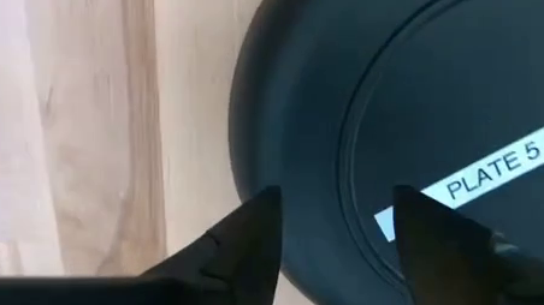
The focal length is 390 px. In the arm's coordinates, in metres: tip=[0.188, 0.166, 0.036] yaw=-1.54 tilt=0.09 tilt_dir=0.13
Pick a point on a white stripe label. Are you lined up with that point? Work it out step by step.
White stripe label: at (540, 156)
Spot straight below the gripper: (334, 167)
Gap right in the image: about 0.072 m
Gap up in the image: about 0.002 m
Image right, in the arm's axes = (cos(yaw), sin(yaw)) = (cos(-1.54), sin(-1.54)) = (0.031, -1.000)
Image up, in the arm's axes = (-sin(yaw), cos(yaw)) = (1.000, 0.031)
Move = gap right * image right + gap up * image up = 0.072 * (0.031, -1.000) + 0.002 * (1.000, 0.031) = (0.004, -0.072) m
Goal = tip + move = (0.188, 0.166) + (0.004, -0.072) = (0.192, 0.094) m
Length of the move = sqrt(0.004^2 + (-0.072)^2) = 0.072 m
Lined up (within 0.02 m)? 0.072 >= 0.02, so no
